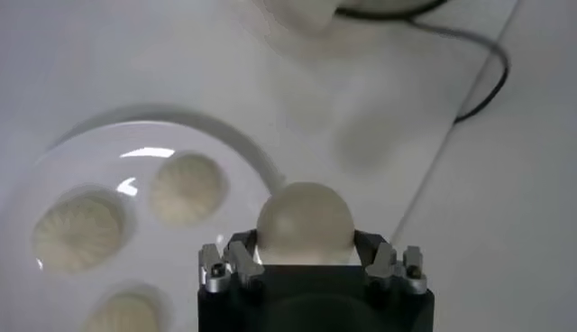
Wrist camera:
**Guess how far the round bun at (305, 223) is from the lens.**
around 22.7 cm

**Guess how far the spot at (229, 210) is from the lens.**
around 40.5 cm

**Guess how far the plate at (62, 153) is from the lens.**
around 33.9 cm

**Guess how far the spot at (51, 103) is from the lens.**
around 35.0 cm

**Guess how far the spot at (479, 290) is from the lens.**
around 53.9 cm

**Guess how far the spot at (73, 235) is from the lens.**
around 36.0 cm

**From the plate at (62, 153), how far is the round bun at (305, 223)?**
around 30.3 cm

